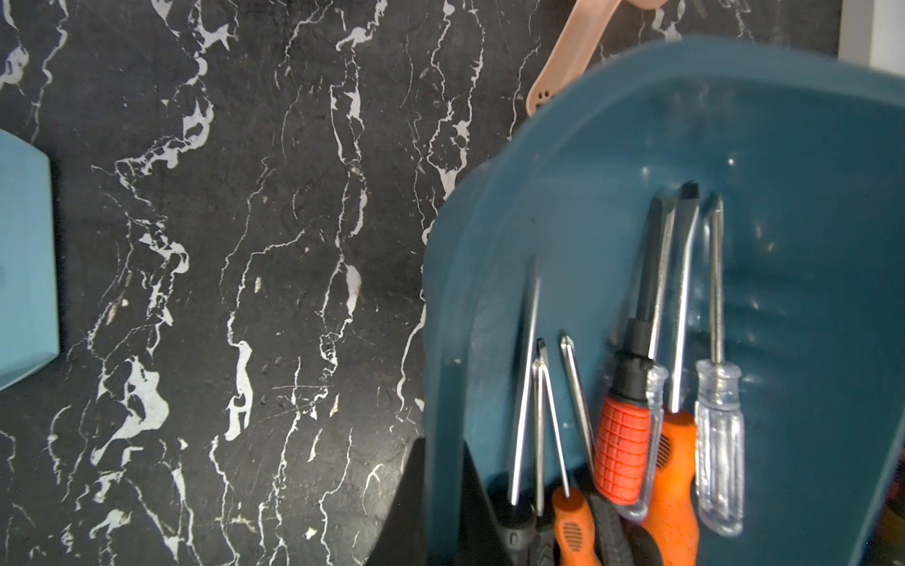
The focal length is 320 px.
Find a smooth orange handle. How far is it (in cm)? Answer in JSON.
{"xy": [573, 527], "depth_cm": 14.1}
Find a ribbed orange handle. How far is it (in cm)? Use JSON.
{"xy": [623, 433], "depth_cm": 14.1}
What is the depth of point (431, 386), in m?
0.064
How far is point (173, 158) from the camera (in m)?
0.184
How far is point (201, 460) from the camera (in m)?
0.179
